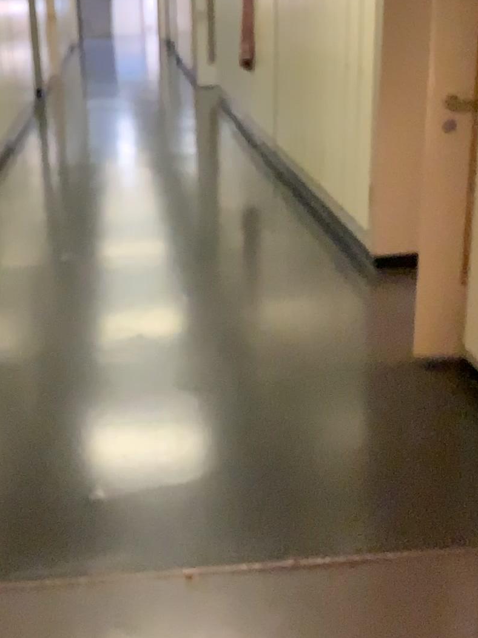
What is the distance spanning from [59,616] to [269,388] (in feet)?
5.02

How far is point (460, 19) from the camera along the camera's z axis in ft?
12.0

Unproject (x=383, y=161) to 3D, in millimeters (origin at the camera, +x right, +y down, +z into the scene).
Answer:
(717, -788, 4984)

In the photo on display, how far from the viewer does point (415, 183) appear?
4.83 metres

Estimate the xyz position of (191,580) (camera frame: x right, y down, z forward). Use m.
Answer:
(-0.12, 0.68, 2.56)

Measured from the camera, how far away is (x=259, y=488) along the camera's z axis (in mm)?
3017

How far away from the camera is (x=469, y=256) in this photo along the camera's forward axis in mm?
3695

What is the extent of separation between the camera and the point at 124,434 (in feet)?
11.1

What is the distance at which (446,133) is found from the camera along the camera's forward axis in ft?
12.6

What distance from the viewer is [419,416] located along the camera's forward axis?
3.53 m

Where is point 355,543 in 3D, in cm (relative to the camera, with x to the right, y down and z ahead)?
(32, 62, 272)

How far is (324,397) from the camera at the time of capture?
3.67 m

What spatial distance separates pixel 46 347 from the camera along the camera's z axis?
13.7 feet
